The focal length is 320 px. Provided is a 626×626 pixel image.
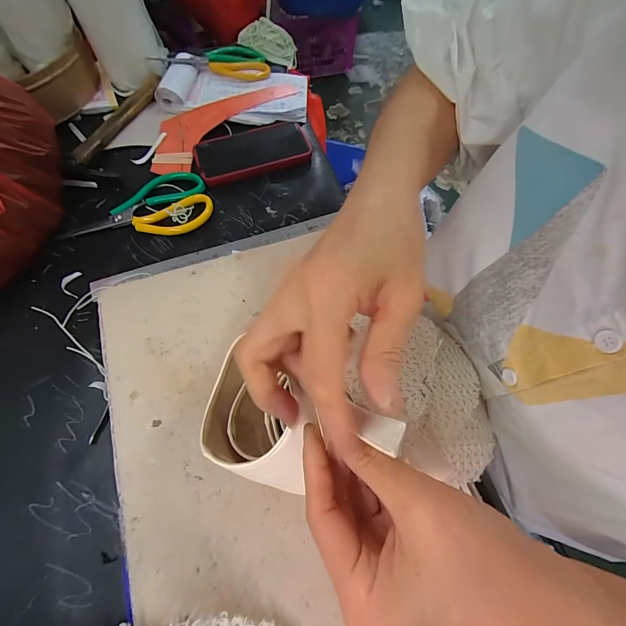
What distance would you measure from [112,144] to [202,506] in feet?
1.671

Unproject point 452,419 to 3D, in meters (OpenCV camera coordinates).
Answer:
(0.106, 0.081, 0.243)

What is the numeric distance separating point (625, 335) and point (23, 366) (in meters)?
0.509

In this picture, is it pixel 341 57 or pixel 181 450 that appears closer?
pixel 181 450

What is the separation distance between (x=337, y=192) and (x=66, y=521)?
47.7cm

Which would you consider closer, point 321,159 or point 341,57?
point 321,159

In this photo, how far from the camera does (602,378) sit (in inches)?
7.11

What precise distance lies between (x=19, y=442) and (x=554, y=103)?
20.25 inches

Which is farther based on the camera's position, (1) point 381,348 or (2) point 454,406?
(2) point 454,406

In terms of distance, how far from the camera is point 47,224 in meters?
0.386

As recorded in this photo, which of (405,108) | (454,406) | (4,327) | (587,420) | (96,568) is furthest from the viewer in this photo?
(4,327)

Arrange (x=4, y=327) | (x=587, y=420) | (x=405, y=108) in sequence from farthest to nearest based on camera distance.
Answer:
(x=4, y=327)
(x=405, y=108)
(x=587, y=420)

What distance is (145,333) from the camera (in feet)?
1.101

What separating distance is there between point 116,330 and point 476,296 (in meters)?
0.347

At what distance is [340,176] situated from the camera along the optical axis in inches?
53.48

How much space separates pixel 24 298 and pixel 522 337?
0.514 metres

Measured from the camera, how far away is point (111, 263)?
397 millimetres

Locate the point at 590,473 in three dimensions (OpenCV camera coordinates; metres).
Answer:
(0.178, 0.103, 0.204)

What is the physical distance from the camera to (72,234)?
0.415 m

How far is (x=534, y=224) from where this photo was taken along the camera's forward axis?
207mm

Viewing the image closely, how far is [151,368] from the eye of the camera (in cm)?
32.2

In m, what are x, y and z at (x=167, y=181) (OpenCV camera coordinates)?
(-0.207, -0.186, 0.452)

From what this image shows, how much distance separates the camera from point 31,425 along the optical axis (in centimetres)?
32.1
